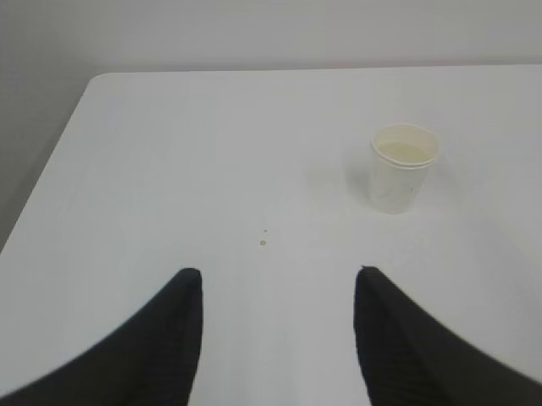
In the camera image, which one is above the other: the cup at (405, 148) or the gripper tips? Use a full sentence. The cup at (405, 148) appears above the gripper tips in the camera image.
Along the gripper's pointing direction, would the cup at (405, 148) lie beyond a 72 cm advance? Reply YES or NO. NO
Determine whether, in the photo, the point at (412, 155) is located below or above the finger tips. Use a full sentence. In the photo, the point at (412, 155) is above the finger tips.
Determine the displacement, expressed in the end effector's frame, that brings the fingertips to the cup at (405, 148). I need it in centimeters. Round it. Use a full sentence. Using the gripper's own axes, the move from the fingertips to the cup at (405, 148) is 15 cm to the right, 6 cm down and 38 cm forward.
